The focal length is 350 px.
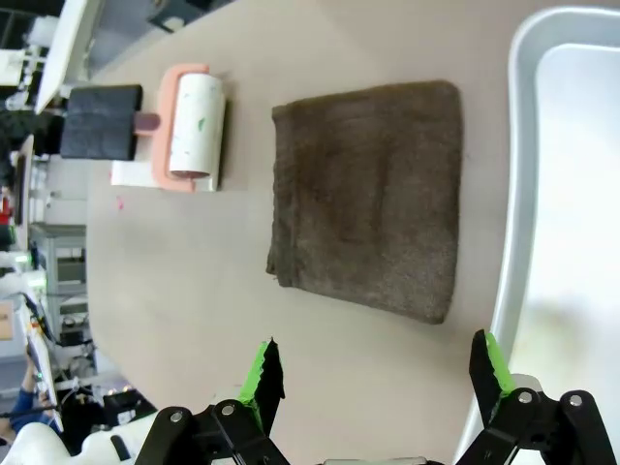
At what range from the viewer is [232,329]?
1.188 ft

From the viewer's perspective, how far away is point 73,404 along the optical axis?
5.624 ft

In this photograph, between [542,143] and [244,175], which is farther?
[244,175]

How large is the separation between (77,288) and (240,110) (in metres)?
1.86

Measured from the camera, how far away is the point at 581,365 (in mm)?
165

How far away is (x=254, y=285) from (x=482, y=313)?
0.21 metres

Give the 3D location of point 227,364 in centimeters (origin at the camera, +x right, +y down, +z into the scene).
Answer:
(-8.6, 13.4, 36.9)

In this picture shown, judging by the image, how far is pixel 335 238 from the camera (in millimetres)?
265

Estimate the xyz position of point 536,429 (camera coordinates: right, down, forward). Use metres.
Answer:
(0.060, 0.048, 0.068)

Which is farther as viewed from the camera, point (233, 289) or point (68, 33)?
point (68, 33)

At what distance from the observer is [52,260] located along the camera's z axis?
62.76 inches

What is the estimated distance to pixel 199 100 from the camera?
1.041ft

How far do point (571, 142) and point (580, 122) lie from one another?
16 mm

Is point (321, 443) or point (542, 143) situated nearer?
point (542, 143)

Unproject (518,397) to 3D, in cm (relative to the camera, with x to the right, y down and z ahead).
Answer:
(5.5, 4.0, 7.3)

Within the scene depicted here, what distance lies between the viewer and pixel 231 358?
0.36 meters

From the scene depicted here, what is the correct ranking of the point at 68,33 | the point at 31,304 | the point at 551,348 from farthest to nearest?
the point at 31,304
the point at 68,33
the point at 551,348

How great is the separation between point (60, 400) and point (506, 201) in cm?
232.6

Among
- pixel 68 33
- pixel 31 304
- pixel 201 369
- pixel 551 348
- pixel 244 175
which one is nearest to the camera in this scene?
pixel 551 348

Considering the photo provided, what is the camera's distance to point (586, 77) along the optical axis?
0.16 metres

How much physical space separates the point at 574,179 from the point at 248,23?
13.98 inches

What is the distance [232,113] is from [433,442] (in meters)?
0.36

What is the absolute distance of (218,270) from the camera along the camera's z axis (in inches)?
14.65
